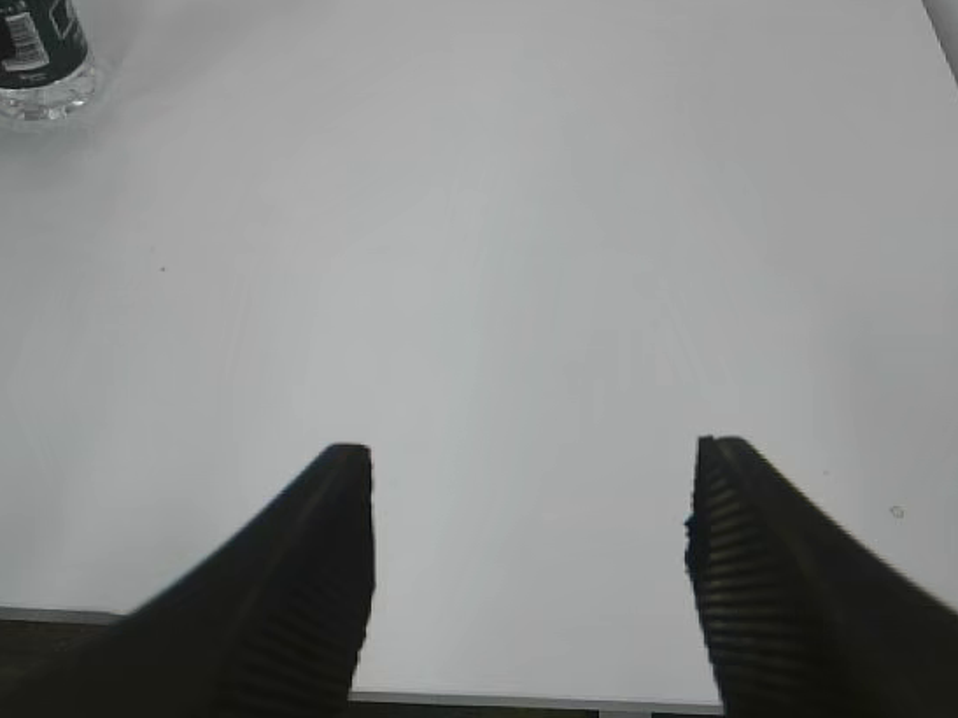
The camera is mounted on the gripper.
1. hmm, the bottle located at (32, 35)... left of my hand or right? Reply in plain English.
To grasp the bottle located at (32, 35), the jaws have to slide left.
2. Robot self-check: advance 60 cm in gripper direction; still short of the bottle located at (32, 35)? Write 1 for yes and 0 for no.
0
